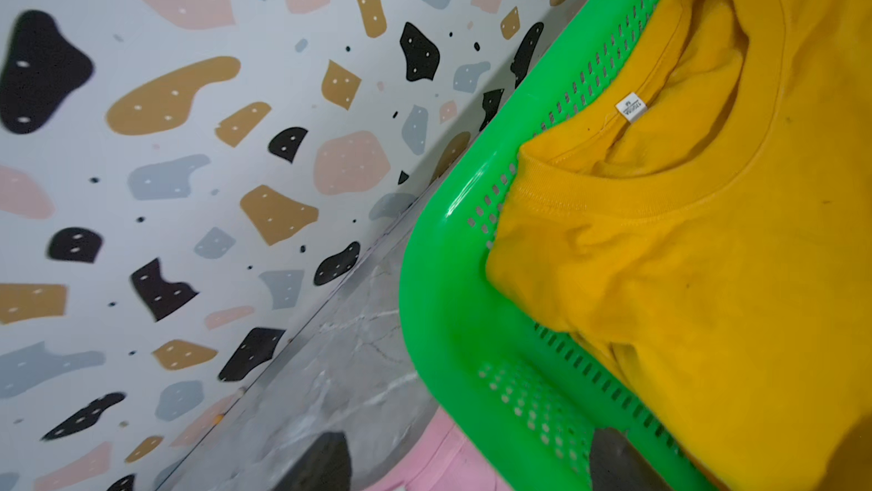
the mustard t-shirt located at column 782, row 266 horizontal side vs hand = right
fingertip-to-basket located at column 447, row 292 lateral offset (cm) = left 1.3
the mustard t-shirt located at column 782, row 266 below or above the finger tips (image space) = above
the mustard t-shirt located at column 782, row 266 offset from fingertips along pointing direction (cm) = 8.3
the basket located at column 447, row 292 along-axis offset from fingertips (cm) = 9.7
